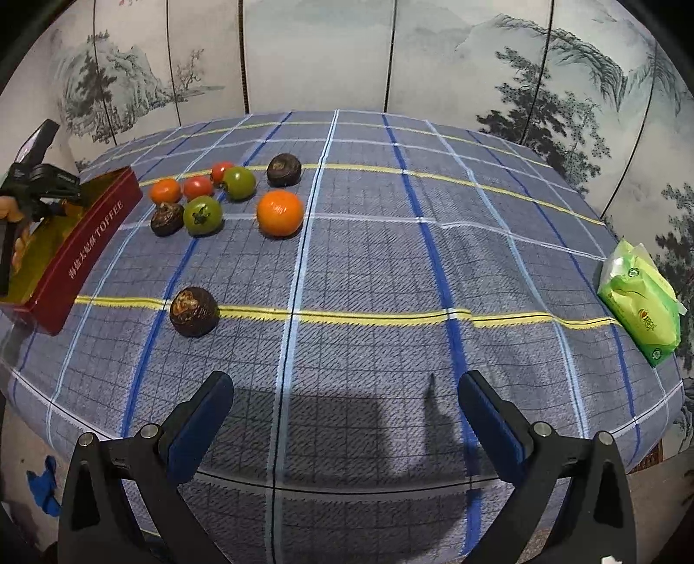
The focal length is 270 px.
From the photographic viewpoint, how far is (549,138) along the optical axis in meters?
0.60

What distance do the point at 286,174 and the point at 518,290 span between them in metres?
0.25

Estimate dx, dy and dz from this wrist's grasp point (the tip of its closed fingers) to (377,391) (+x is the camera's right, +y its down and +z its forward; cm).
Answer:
(1.7, 1.8, 1.3)

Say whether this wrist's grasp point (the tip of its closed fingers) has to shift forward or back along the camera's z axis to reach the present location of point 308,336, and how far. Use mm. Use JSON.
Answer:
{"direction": "forward", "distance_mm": 35}

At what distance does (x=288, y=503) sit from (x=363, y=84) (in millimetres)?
1008

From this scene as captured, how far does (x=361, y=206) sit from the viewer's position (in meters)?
0.26

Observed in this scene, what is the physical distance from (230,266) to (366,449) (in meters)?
0.16

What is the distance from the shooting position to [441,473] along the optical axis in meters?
0.11

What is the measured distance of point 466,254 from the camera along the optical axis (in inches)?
8.40

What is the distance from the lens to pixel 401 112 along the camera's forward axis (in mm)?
761

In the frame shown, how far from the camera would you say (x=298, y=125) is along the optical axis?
0.43m

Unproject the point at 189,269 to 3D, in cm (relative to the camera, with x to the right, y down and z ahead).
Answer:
(-12.9, -2.1, 19.5)

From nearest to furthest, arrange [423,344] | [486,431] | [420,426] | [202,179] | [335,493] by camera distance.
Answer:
1. [486,431]
2. [335,493]
3. [420,426]
4. [423,344]
5. [202,179]

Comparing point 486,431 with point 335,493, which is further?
point 335,493

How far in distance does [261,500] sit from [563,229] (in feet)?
1.42

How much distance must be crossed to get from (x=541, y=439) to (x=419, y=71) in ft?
3.19

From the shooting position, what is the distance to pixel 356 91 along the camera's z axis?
28.22 inches

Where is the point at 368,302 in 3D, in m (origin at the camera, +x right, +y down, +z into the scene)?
(0.015, 0.005, 0.182)

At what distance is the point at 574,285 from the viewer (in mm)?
204

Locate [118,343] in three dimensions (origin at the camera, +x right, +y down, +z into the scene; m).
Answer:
(-0.175, 0.038, 0.147)

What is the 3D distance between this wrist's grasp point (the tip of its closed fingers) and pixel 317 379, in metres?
0.03

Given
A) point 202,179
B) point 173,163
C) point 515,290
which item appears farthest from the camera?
point 173,163

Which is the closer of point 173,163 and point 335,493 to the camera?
point 335,493

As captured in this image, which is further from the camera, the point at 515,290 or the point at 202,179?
the point at 202,179

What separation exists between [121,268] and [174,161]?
0.26 meters

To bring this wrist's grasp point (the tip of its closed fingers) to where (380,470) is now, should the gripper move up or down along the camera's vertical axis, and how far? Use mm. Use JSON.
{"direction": "down", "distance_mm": 54}

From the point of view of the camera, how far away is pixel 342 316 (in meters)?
0.17
